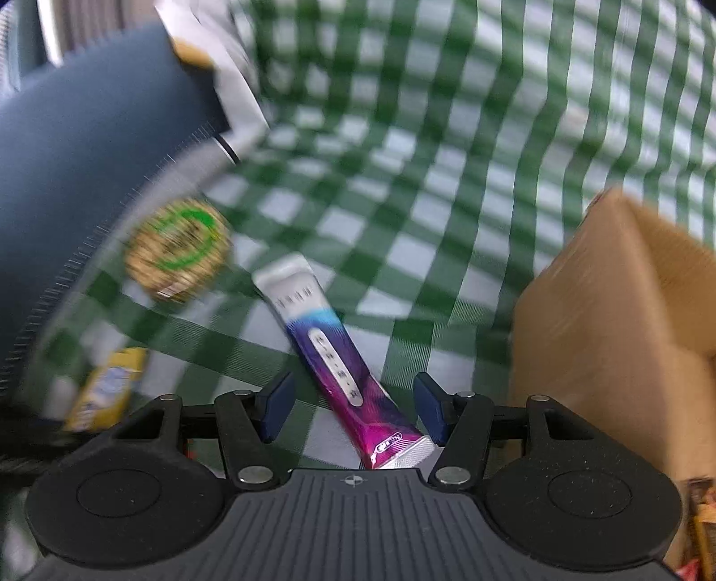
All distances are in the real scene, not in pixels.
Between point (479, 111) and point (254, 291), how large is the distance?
12.00 inches

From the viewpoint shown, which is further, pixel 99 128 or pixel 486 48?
pixel 486 48

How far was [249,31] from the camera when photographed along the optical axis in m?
0.259

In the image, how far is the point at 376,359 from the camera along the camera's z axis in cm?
20.9

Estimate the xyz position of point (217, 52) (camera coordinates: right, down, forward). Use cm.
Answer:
(-12.3, -22.2, 22.0)

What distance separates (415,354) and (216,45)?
31.6cm

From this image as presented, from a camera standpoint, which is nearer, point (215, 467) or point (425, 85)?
point (215, 467)

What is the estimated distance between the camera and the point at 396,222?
0.901 ft

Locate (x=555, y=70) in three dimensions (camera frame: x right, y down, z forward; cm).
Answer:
(22.4, -25.6, 25.7)

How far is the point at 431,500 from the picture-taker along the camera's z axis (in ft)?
0.163

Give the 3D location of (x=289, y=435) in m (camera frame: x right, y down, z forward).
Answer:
(-0.036, 0.076, 0.175)

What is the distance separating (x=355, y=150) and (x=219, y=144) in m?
0.146

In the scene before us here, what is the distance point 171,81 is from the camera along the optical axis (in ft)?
0.744

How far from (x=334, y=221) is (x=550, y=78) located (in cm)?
29.4

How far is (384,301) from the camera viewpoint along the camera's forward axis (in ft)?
0.767

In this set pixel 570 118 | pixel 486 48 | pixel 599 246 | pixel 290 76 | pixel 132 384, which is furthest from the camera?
pixel 290 76

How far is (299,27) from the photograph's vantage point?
0.932 ft

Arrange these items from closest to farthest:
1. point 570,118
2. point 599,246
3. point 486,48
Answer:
point 599,246, point 486,48, point 570,118

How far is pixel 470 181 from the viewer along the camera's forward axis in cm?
32.9

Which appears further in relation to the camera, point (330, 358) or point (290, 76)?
point (290, 76)

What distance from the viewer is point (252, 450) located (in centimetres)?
6.5

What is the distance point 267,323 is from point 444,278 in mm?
134

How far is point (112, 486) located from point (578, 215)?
1.381ft
